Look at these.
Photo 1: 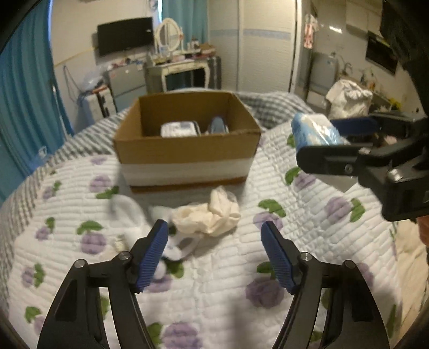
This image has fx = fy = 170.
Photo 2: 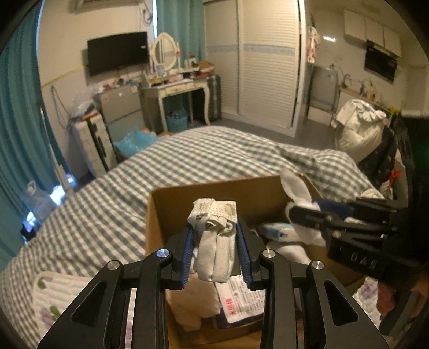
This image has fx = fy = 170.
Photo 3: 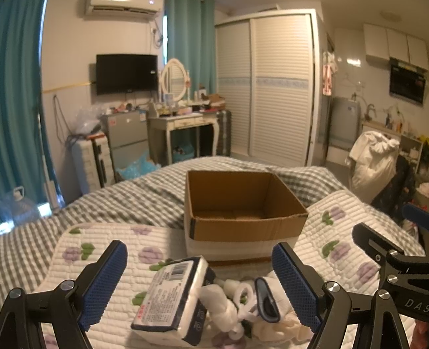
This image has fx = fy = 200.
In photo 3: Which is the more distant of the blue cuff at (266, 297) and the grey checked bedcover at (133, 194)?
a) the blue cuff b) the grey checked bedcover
b
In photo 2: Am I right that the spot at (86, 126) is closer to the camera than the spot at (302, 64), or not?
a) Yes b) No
a
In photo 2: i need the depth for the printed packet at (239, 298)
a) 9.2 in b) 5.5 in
b
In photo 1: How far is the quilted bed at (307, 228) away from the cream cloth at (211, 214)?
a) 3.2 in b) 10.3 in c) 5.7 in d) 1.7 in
c
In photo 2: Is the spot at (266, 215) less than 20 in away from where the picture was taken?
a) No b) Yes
b
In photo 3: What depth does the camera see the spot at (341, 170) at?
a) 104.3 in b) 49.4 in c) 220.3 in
a
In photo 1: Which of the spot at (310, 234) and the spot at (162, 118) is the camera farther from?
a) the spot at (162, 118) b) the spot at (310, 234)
a
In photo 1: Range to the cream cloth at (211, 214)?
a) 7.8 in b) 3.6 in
a
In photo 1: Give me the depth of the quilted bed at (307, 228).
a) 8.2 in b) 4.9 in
a
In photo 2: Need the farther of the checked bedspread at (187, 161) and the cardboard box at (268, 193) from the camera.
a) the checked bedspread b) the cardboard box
a
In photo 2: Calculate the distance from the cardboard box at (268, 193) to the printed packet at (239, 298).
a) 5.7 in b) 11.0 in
a
